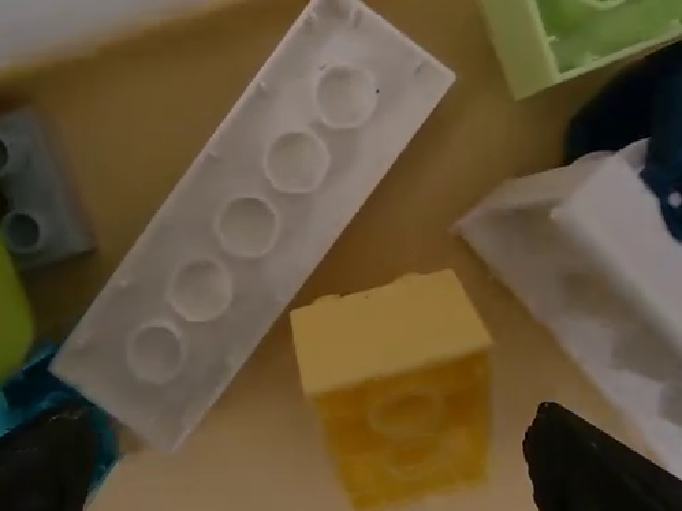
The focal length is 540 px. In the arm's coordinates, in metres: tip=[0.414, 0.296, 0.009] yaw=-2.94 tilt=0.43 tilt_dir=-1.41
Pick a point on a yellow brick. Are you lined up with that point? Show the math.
Yellow brick: at (410, 418)
Going straight down, the gripper lands at: (308, 430)
Gap right in the picture ≈ 0.019 m
Gap up in the picture ≈ 0.001 m
Picture right, in the arm's axes = (cos(yaw), sin(yaw)) = (cos(-2.94), sin(-2.94)) = (-0.980, -0.200)
Picture up, in the arm's axes = (-sin(yaw), cos(yaw)) = (0.200, -0.980)
Move = gap right × picture right + gap up × picture up = 0.019 × (-0.980, -0.200) + 0.001 × (0.200, -0.980) = (-0.018, -0.005) m
New position = tip + move = (0.414, 0.296) + (-0.018, -0.005) = (0.396, 0.291) m
Length of the move = √((-0.018)² + (-0.005)²) = 0.019 m
Lined up (within 0.02 m)? 0.019 < 0.02, so yes
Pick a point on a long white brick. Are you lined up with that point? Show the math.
Long white brick: at (246, 220)
Going straight down, the gripper lands at: (308, 430)
Gap right in the picture ≈ -0.012 m
Gap up in the picture ≈ 0.038 m
Picture right, in the arm's axes = (cos(yaw), sin(yaw)) = (cos(-2.94), sin(-2.94)) = (-0.980, -0.200)
Picture up, in the arm's axes = (-sin(yaw), cos(yaw)) = (0.200, -0.980)
Move = gap right × picture right + gap up × picture up = -0.012 × (-0.980, -0.200) + 0.038 × (0.200, -0.980) = (0.019, -0.035) m
New position = tip + move = (0.414, 0.296) + (0.019, -0.035) = (0.433, 0.261) m
Length of the move = √(0.019² + (-0.035)²) = 0.040 m
Lined up (within 0.02 m)? 0.040 ≥ 0.02, so no
